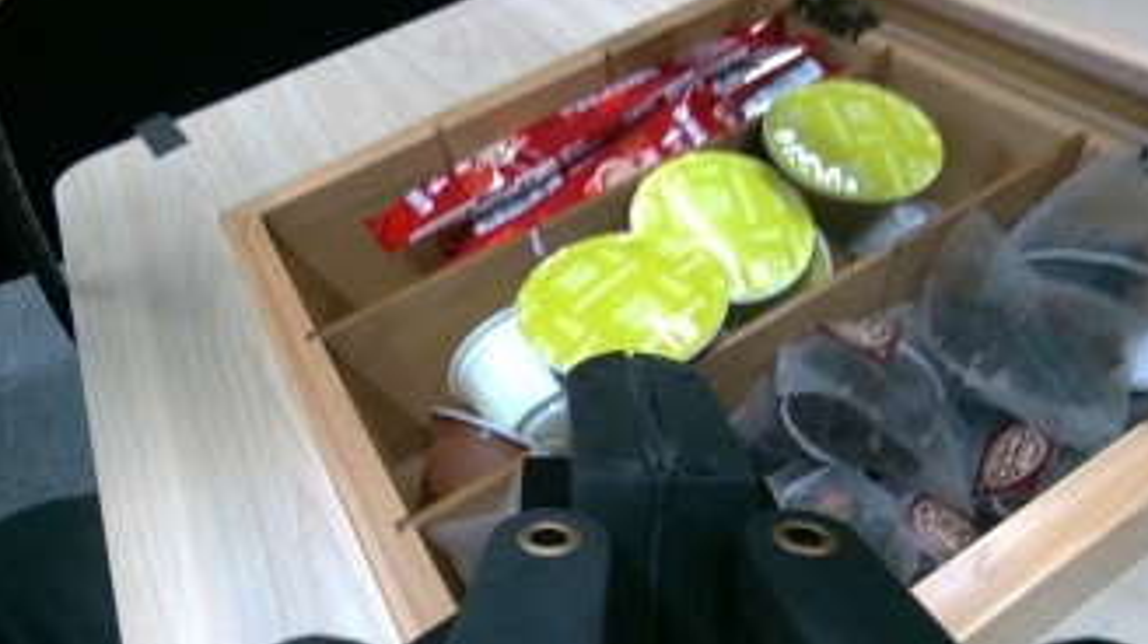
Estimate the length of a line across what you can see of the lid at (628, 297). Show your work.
Real span ≈ 5.2 cm
Endpoints: (516, 307), (725, 289)
Span in pixels = √((725 − 516)² + (307 − 289)²) = 210 px
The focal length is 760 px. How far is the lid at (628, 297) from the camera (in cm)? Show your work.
Depth = focal length × real span ÷ span in pixels = 760 × 5.2 ÷ 210 = 18.8 cm
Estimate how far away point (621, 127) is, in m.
0.246
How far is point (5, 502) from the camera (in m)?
1.129
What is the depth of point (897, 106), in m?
0.233
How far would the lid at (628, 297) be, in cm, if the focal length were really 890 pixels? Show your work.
Depth = focal length × real span ÷ span in pixels = 890 × 5.2 ÷ 210 = 22.0 cm
